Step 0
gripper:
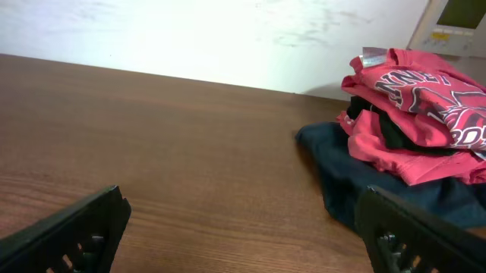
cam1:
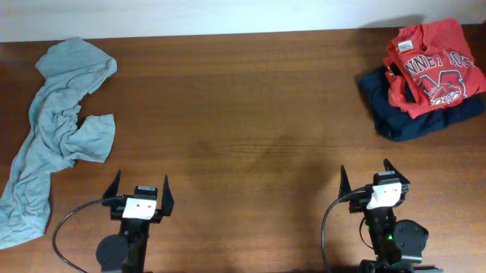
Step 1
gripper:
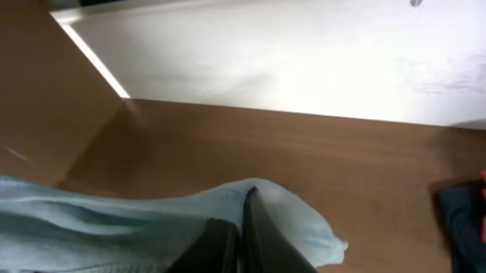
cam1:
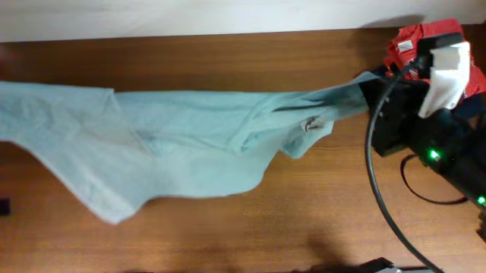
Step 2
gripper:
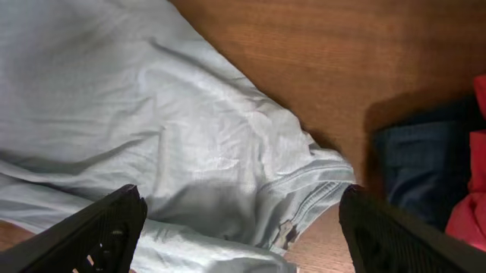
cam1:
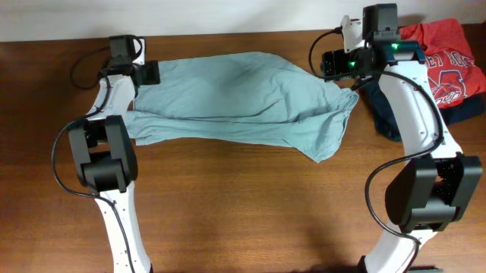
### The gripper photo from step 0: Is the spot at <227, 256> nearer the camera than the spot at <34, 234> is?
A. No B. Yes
A. No

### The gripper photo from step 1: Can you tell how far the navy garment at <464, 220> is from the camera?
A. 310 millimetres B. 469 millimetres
B. 469 millimetres

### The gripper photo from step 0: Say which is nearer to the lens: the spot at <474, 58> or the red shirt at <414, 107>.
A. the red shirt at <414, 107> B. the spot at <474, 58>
A. the red shirt at <414, 107>

